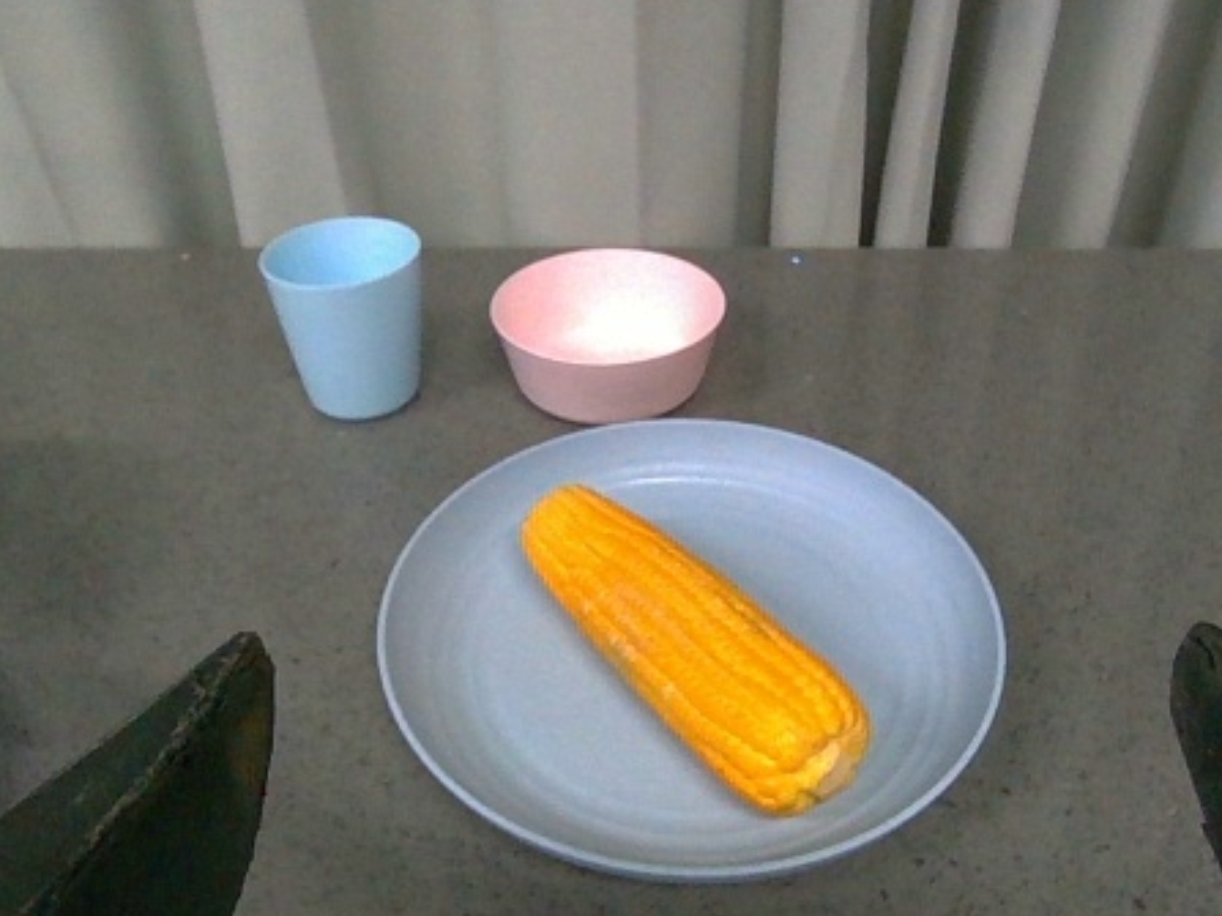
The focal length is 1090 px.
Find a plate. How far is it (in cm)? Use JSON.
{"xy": [509, 709], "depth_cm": 38.3}
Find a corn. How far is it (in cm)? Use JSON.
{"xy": [747, 695], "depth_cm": 33.8}
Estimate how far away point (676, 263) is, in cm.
58.0
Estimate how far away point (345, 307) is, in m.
0.498
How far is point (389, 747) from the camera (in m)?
0.376
